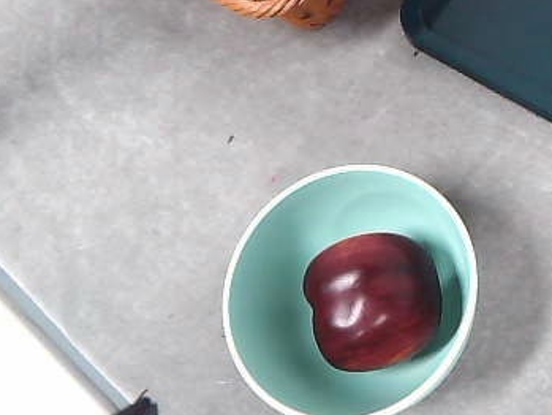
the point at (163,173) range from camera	0.455 m
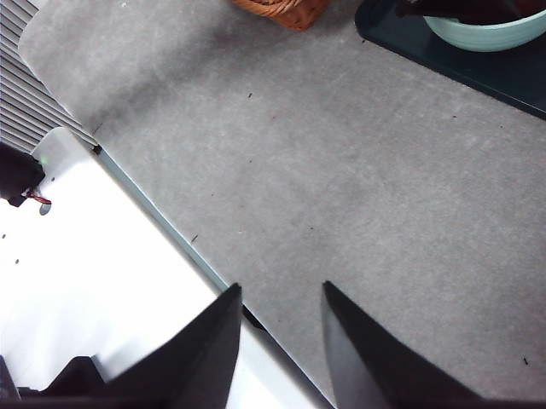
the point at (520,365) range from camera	0.237 m
